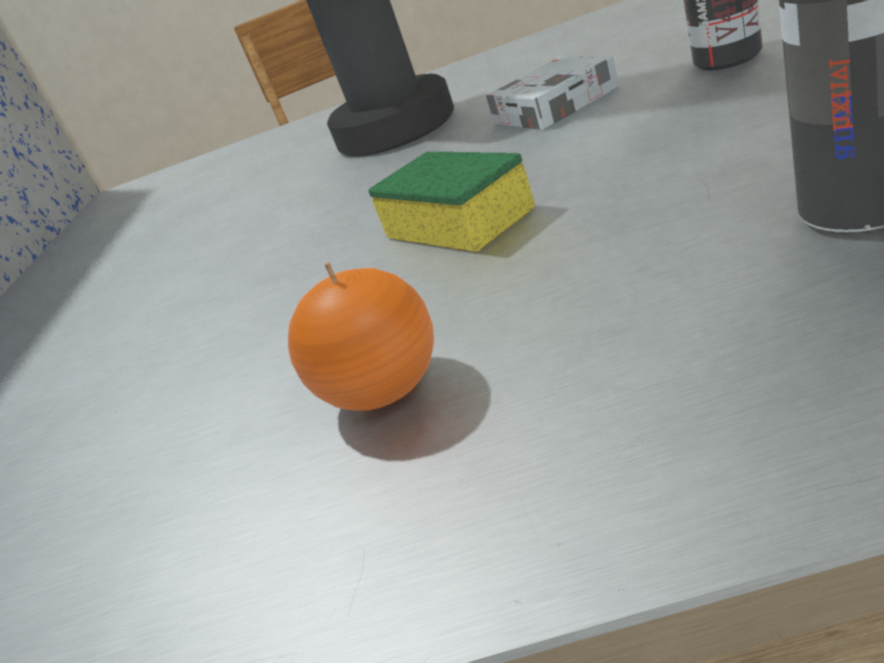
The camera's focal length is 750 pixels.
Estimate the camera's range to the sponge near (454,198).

It's 44 centimeters away.

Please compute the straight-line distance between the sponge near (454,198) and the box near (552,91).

Straight line: 21 centimeters.

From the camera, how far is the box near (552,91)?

Somewhere near 60 centimeters.

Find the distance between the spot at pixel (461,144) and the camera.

Its depth is about 65 centimeters.

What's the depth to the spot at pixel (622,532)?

Maybe 25 centimeters.

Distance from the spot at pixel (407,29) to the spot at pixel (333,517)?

It's about 382 centimeters.

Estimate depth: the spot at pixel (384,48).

Roughly 68 centimeters from the viewpoint.

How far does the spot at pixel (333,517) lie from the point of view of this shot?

It's 30 centimeters away.

